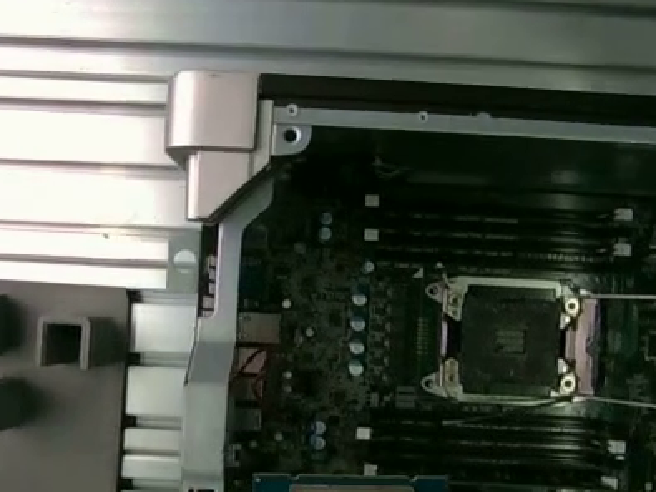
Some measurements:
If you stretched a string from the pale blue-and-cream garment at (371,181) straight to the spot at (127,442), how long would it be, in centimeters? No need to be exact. not found
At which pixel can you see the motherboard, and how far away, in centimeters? (346,324), 39 centimeters
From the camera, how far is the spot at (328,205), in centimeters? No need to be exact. 40 centimeters
